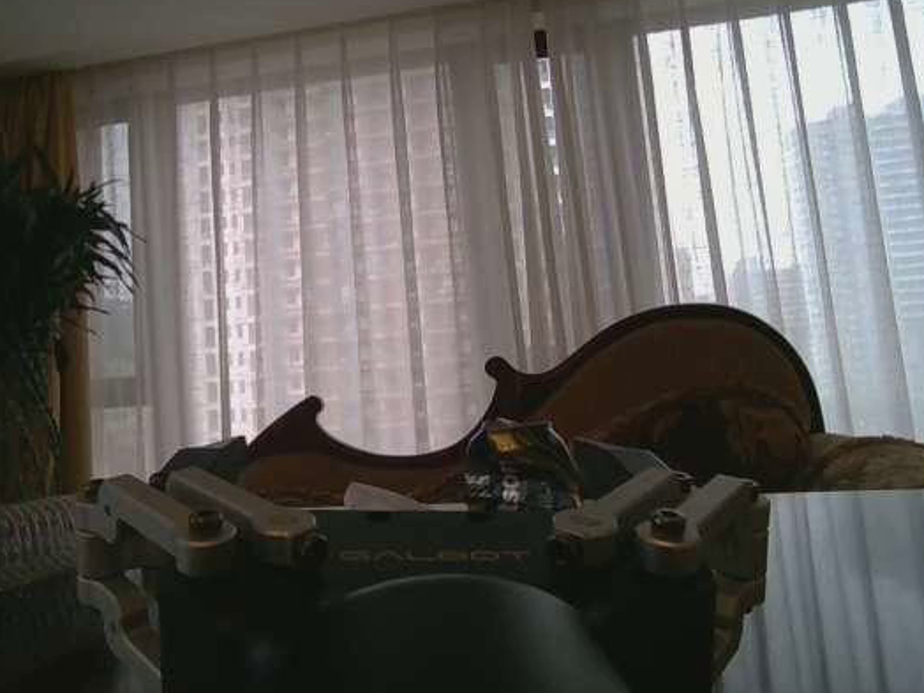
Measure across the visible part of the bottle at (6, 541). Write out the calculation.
Real size ≈ 5.8 cm
Opposite edges: (1, 506), (14, 586)
Apparent size = sqrt((14 - 1)^2 + (586 - 506)^2) = 81 px
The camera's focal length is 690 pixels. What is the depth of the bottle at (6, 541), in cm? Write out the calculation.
Distance = focal length * real size / apparent size = 690 * 5.8 / 81 = 49.4 cm
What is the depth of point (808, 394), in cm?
179.0
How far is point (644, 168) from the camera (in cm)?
255.5
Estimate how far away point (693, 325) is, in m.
1.840
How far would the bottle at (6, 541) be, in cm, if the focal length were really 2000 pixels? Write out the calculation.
Distance = focal length * real size / apparent size = 2000 * 5.8 / 81 = 143.2 cm
